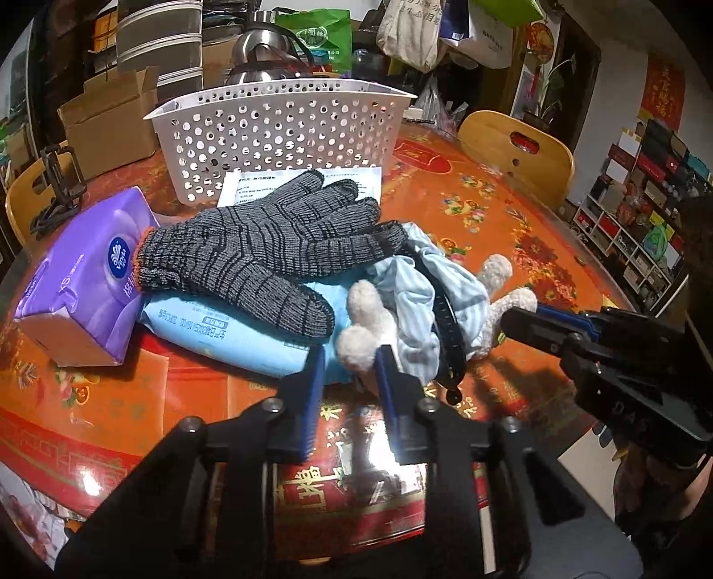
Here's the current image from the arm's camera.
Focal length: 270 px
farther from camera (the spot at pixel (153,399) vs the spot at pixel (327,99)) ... The spot at pixel (327,99).
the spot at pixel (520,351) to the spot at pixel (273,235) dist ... 0.21 m.
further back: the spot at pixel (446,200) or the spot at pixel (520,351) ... The spot at pixel (446,200).
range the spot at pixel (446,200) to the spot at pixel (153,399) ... 0.37 m.
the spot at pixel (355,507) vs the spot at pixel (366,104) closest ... The spot at pixel (355,507).
